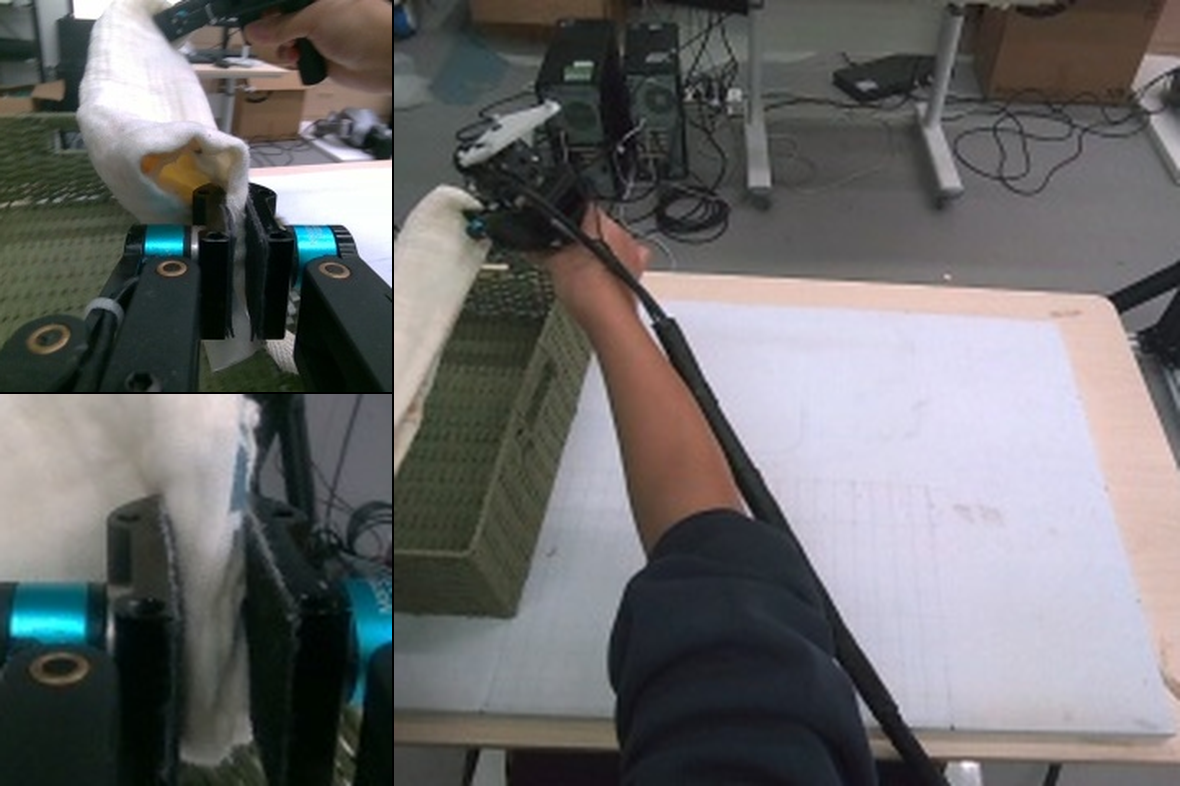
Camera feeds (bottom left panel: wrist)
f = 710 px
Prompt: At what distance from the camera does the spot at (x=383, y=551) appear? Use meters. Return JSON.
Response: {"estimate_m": 1.46}

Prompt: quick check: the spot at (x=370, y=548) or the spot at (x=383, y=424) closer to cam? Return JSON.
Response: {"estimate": "spot at (x=370, y=548)"}

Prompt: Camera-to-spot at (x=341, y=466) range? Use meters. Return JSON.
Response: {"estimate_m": 1.66}

